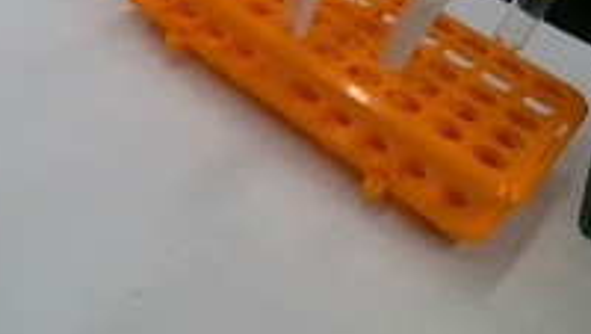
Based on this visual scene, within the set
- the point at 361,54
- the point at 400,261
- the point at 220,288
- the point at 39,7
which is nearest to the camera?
the point at 220,288

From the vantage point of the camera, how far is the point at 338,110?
334 mm

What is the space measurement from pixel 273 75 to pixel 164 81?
2.38 inches

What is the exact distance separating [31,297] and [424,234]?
18.3 cm

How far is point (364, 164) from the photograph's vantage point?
1.048 ft

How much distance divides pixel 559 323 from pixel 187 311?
0.169 meters

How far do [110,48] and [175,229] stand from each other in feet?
0.427

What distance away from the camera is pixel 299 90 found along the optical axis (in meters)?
0.337

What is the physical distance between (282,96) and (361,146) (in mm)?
48

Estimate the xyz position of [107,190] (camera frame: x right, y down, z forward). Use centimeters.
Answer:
(-8.4, 1.1, 27.9)

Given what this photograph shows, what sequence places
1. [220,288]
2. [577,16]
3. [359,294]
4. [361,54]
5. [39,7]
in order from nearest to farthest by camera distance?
1. [220,288]
2. [359,294]
3. [361,54]
4. [39,7]
5. [577,16]

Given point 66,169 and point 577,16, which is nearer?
point 66,169

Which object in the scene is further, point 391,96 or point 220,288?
point 391,96

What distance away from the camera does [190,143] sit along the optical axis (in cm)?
31.8

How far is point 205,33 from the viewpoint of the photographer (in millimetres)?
355

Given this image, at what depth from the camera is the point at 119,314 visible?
0.241 m

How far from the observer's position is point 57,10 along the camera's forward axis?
36.1 centimetres

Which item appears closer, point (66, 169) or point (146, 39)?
point (66, 169)

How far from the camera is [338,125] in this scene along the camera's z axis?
1.078 feet

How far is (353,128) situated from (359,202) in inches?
1.44

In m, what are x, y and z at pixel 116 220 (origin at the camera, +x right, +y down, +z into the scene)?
(-0.077, 0.023, 0.270)

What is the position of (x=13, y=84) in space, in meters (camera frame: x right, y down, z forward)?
(-0.143, -0.041, 0.307)

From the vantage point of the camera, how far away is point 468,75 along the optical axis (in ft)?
1.138
